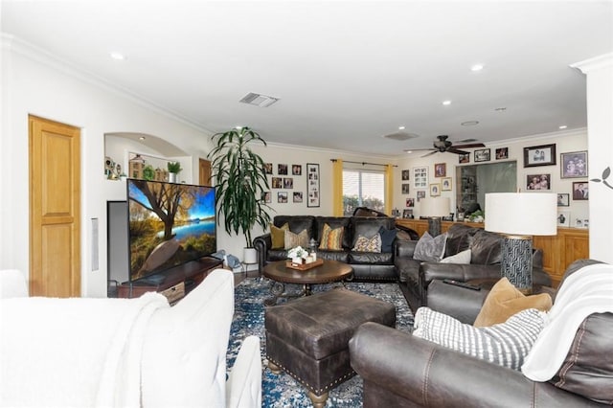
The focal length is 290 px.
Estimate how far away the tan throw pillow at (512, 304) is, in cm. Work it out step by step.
Edge pixels: (473, 323), (552, 302)
Actual size ~ 41.0 cm
Apparent size = sqrt((552 - 473)**2 + (323 - 302)**2) = 82 px
Distance from the camera = focal length * actual size / apparent size = 290 * 41.0 / 82 = 145.0 cm
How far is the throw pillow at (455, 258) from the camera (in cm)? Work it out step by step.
Edge pixels: (440, 260), (471, 259)
Actual size ~ 31.2 cm
Apparent size = sqrt((471 - 440)**2 + (260 - 259)**2) = 31 px
Distance from the camera = focal length * actual size / apparent size = 290 * 31.2 / 31 = 291.9 cm
